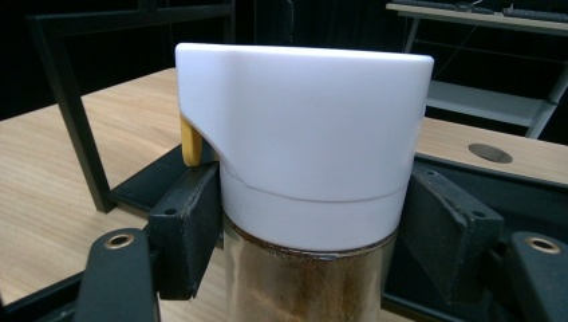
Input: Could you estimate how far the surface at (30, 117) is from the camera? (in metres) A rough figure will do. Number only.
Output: 0.31
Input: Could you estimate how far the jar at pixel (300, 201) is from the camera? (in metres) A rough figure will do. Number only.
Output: 0.06
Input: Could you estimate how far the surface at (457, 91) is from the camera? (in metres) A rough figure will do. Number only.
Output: 1.73
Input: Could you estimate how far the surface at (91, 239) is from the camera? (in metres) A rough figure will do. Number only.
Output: 0.18
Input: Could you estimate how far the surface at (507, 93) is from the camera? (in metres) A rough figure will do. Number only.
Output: 1.62
